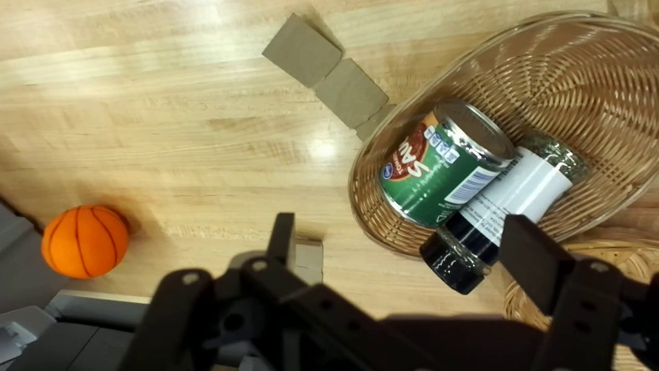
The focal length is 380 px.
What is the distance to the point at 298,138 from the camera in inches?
13.80

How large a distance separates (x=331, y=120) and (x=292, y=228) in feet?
0.673

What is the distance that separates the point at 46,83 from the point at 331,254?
342mm

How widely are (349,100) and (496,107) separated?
113mm

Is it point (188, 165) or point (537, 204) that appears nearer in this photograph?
point (537, 204)

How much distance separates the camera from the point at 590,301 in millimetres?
92

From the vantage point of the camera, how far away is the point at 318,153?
0.355 meters

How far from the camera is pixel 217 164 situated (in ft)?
1.286

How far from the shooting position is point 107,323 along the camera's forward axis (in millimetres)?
2806

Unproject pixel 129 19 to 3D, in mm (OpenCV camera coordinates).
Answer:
(-168, -140, 319)

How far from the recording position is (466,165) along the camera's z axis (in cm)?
24.4

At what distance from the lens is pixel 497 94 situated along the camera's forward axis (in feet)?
0.917

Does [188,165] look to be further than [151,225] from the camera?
No

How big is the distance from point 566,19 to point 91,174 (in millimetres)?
479

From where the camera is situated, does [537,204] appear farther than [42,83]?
No

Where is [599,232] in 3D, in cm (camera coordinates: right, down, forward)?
(23.0, 4.0, 32.2)

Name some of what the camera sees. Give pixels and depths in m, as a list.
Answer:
- brown basket (591, 87): 0.263 m

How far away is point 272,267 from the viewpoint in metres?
0.112
